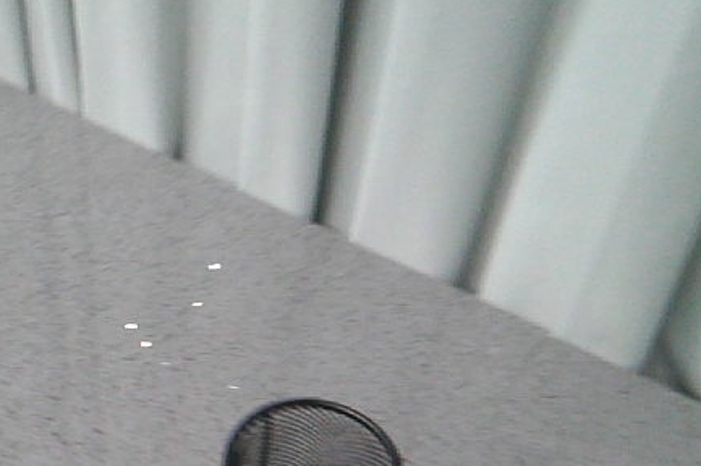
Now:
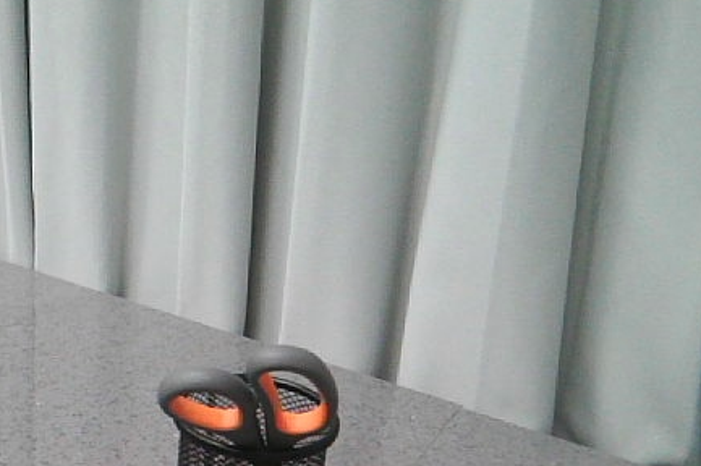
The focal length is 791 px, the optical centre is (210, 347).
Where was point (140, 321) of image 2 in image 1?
[199, 201]
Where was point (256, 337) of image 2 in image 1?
[327, 223]
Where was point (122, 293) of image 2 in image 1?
[179, 155]
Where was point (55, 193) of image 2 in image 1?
[102, 36]
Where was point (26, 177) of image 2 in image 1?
[68, 10]
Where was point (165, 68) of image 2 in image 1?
out of view
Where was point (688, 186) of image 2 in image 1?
out of view
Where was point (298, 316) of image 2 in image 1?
[377, 210]
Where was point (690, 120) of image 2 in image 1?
out of view
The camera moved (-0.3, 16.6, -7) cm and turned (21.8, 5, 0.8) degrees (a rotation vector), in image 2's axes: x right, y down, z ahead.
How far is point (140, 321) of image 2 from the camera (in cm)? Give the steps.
Same point in image 1: (199, 201)
Lens distortion: small
Without the rotation = (199, 201) rotated by (-21.8, -5, -0.8) degrees = (129, 507)
Disparity in y = 507 - 321 = 186 px
Pixels from centre = 507 - 347 = 160 px
Depth = (focal length · move down - pixels from centre · move ahead) / disparity = (791 · 16.6 - 160 · (-7)) / 186 = (13130.6 - (-1120)) / 186 = 14250.6 / 186 = 76.6 cm
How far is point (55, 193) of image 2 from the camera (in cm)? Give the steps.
Same point in image 1: (102, 36)
Lens distortion: small
Without the rotation = (102, 36) rotated by (-21.8, -5, -0.8) degrees = (38, 352)
Disparity in y = 352 - 193 = 159 px
Pixels from centre = 352 - 347 = 5 px
Depth = (focal length · move down - pixels from centre · move ahead) / disparity = (791 · 16.6 - 5 · (-7)) / 159 = (13130.6 - (-35)) / 159 = 13165.6 / 159 = 82.8 cm
